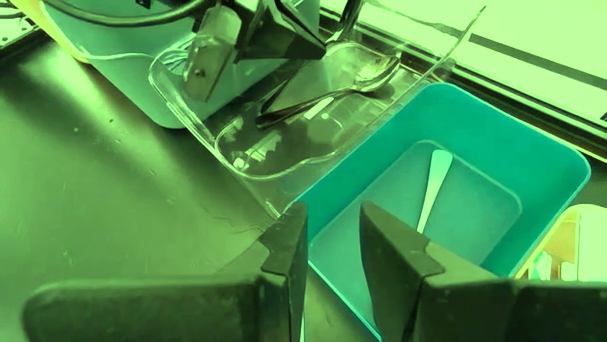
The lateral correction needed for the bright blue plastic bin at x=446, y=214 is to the right.
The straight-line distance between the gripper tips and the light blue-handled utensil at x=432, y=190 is 196 mm.
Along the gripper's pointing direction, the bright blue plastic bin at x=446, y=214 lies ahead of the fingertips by 139 mm.
